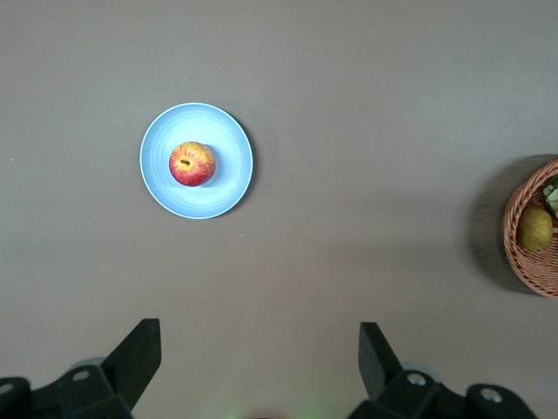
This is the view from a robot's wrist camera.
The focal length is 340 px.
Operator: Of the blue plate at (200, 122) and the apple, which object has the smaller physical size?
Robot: apple
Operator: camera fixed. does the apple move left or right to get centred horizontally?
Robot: right
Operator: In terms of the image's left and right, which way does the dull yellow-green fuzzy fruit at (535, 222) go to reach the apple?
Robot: left
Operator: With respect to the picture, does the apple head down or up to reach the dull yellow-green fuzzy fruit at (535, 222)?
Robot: down
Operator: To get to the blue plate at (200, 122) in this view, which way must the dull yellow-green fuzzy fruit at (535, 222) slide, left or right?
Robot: left
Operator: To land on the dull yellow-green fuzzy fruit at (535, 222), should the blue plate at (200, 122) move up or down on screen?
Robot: down
